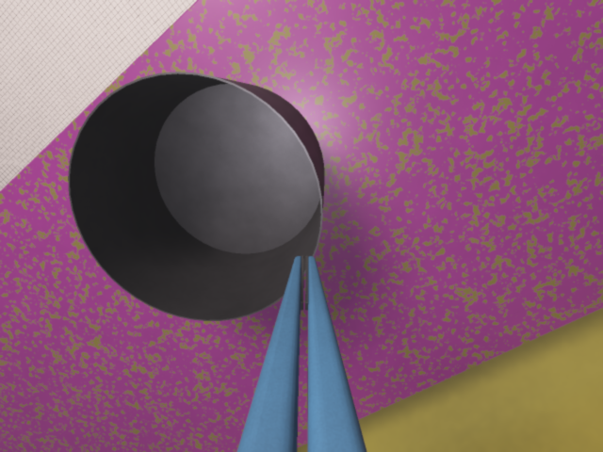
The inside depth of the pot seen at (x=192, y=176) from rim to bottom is 14.4 cm.
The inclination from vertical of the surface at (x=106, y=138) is 0 degrees.
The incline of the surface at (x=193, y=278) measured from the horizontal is 90 degrees.
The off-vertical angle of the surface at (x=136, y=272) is 0 degrees.
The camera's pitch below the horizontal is 70 degrees.
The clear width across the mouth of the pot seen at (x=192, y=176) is 20.6 cm.
